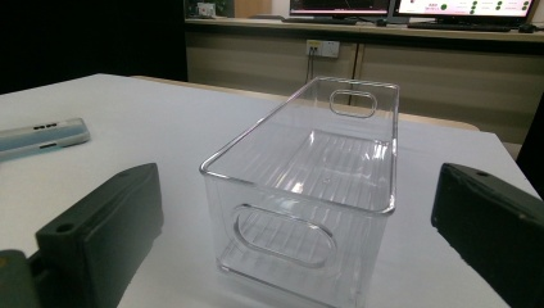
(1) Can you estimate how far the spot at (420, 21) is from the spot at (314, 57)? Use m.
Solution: 0.638 meters
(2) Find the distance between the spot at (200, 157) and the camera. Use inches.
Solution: 12.4 inches
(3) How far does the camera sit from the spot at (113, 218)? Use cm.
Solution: 6.2 centimeters
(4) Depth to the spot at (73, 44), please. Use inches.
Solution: 41.0 inches
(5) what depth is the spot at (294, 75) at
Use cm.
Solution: 158.4 centimeters
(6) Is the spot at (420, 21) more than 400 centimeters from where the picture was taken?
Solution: no
